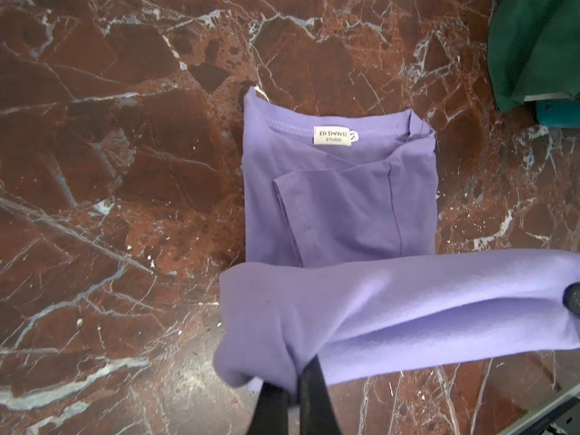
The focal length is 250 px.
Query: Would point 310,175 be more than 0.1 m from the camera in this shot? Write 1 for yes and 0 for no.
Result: 1
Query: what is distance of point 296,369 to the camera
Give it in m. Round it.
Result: Roughly 0.08 m from the viewpoint.
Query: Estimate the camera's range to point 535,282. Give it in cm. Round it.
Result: 16 cm from the camera.
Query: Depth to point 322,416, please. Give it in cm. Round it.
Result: I'd say 6 cm.
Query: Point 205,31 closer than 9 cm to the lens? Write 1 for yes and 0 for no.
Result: 0
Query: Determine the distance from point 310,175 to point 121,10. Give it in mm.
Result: Approximately 187 mm.
